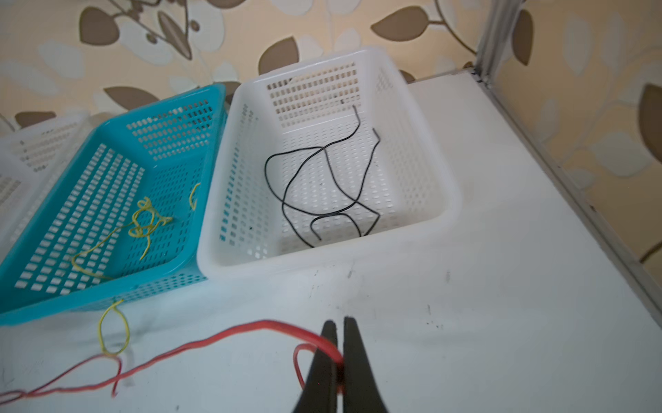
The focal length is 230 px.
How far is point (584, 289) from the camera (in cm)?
24.1
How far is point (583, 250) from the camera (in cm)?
26.1
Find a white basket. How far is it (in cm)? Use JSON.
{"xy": [290, 110], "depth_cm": 44.6}
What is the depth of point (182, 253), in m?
0.23
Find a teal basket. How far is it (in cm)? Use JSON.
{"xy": [148, 154], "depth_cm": 48.1}
